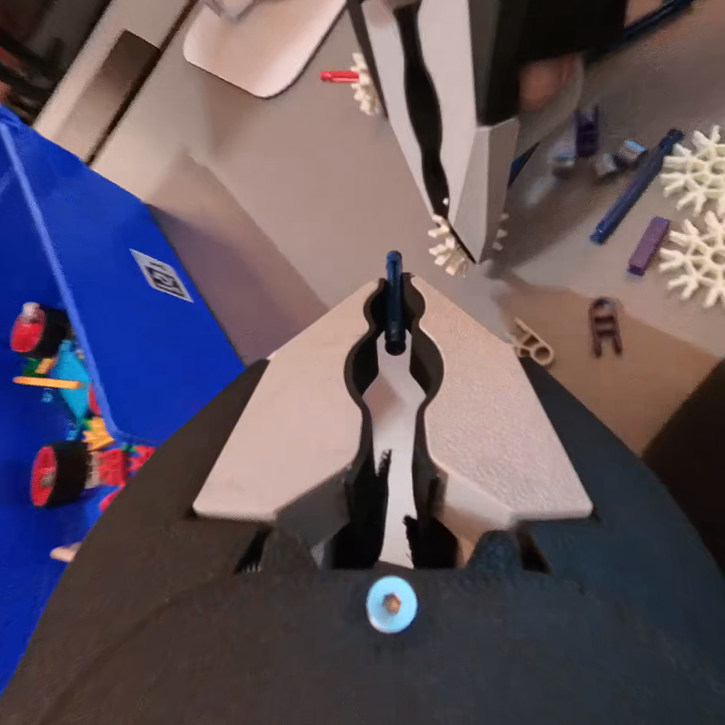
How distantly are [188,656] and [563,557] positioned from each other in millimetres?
49

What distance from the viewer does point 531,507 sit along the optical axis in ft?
0.21

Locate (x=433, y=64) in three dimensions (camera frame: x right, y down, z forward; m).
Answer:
(0.023, -0.094, 0.116)

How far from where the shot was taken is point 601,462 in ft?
0.23

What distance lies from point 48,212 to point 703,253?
0.30 metres

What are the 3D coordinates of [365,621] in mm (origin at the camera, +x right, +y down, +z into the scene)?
(1, 30, 52)

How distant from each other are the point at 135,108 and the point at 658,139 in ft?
1.44

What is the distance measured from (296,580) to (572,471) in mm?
47

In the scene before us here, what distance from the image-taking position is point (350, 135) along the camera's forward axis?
24.4 centimetres

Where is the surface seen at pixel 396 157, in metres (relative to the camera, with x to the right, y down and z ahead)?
(0.021, -0.122, 0.225)

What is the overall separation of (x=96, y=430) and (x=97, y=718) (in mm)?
303

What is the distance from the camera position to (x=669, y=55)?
0.514ft

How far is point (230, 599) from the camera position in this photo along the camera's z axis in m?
0.05

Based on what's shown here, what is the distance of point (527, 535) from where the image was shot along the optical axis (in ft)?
0.20

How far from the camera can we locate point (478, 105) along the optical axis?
10.8 cm

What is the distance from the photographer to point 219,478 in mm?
73

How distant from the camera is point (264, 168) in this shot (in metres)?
0.28

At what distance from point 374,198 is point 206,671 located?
0.732ft
